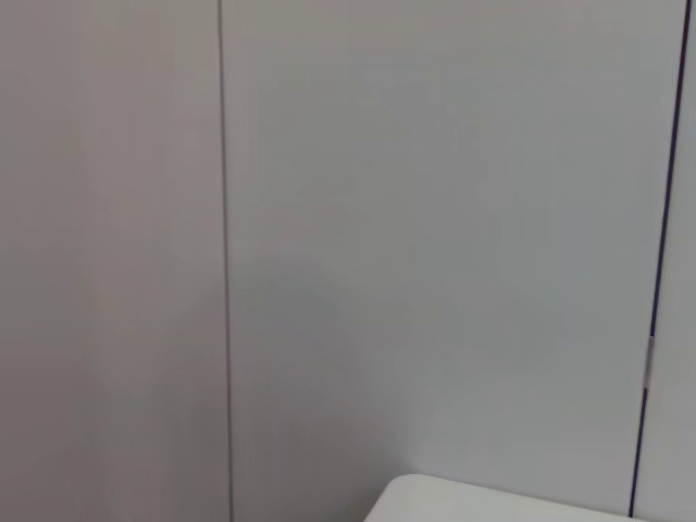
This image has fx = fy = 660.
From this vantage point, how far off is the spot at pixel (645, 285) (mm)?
534
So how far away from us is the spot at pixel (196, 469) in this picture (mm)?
750
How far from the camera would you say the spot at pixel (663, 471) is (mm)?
558
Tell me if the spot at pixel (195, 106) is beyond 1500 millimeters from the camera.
No.
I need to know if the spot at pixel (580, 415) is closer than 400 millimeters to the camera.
No.
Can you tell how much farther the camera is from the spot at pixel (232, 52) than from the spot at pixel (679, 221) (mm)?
106
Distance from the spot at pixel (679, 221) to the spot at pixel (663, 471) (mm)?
211
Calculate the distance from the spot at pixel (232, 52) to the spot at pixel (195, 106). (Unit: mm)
65
